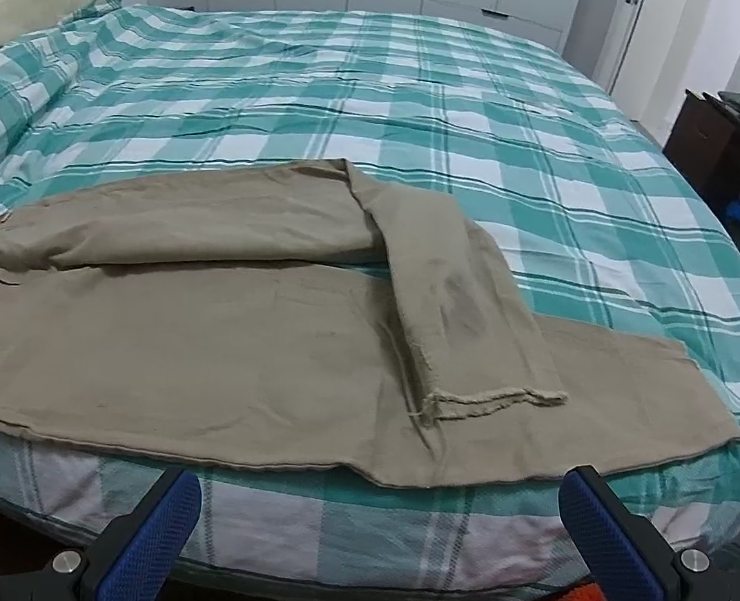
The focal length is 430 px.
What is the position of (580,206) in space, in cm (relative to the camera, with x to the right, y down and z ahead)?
(30.4, -14.3, 55.4)

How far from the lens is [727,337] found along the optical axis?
396mm

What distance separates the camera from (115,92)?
774 millimetres

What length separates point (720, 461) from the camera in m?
0.264

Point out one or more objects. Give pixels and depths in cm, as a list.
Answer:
- pants [206,342]: 33.7 cm
- bed [440,101]: 74.6 cm
- hem [489,400]: 29.5 cm

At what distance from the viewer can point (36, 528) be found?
0.258 m

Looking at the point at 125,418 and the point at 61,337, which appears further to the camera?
the point at 61,337

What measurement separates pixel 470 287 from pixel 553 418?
0.129 metres

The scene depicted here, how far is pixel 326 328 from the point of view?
0.355 m

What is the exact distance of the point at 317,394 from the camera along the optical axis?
0.297m

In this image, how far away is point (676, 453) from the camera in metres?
0.263

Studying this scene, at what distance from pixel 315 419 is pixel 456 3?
2338mm

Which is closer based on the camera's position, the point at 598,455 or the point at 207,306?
the point at 598,455

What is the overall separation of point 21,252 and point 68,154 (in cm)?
30.4

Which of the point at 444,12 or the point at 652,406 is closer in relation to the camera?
the point at 652,406

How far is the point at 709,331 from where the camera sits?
0.403 metres

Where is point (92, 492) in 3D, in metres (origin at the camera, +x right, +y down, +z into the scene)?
(-0.211, 0.138, 0.245)

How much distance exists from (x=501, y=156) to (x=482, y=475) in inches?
20.34
